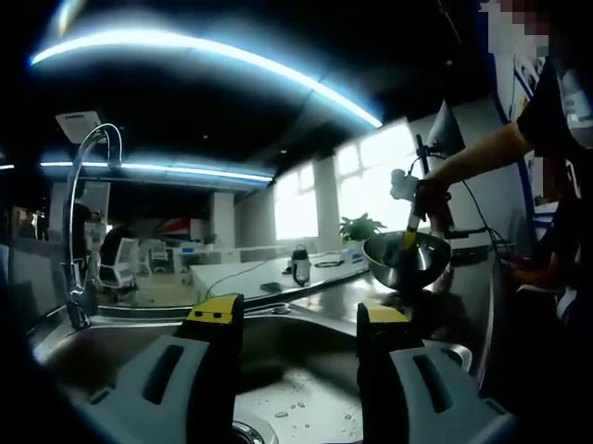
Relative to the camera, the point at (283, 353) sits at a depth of 0.32m.
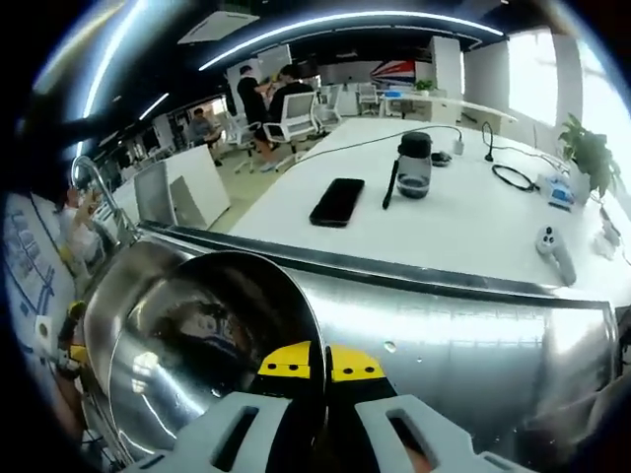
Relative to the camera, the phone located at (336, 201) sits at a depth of 0.41m.
